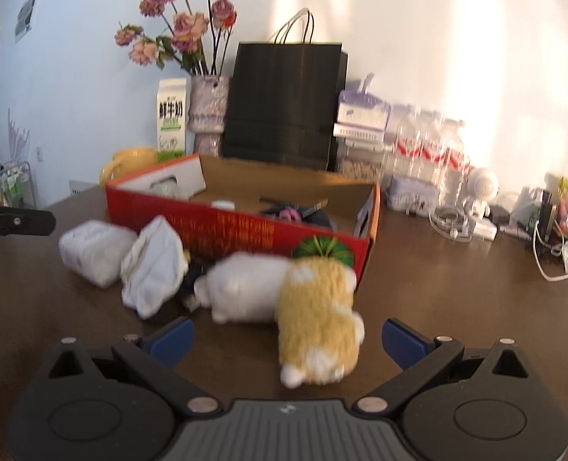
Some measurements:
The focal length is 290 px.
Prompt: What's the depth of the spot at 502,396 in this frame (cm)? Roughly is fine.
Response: 4 centimeters

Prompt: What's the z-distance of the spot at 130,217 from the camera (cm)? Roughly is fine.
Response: 32 centimeters

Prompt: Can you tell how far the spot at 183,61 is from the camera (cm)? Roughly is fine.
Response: 61 centimeters

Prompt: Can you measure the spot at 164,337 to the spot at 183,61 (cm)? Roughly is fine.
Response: 73 centimeters

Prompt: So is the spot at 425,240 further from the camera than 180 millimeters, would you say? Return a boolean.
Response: true

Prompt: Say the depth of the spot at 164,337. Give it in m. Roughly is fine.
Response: 0.10 meters

